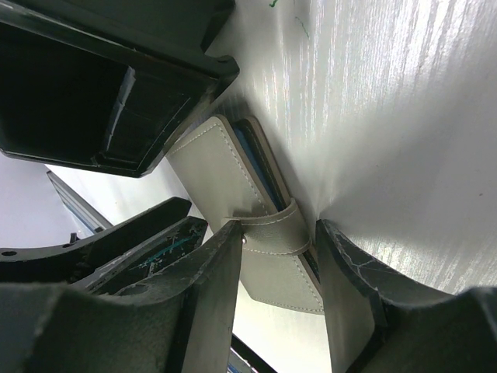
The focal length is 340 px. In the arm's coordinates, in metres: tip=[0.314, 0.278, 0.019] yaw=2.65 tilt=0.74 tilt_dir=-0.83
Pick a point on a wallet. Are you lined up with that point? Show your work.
Wallet: pixel (220, 158)
Where the gripper would land if lowered vertically: (278, 225)
Error right in the picture ~ -0.033 m
Error up in the picture ~ 0.022 m
Picture right, in the arm's axes = (cos(yaw), sin(yaw)) = (cos(2.65), sin(2.65)) = (-0.882, 0.472)
Picture up, in the arm's axes = (-sin(yaw), cos(yaw)) = (-0.472, -0.882)
Move = error right * picture right + error up * picture up = -0.033 * (-0.882, 0.472) + 0.022 * (-0.472, -0.882) = (0.019, -0.035) m
Target = tip + move = (0.314, 0.278) + (0.019, -0.035) = (0.333, 0.243) m
Distance to move = sqrt(0.019**2 + (-0.035)**2) = 0.040 m
Lined up (within 0.02 m)? 0.040 >= 0.02, so no
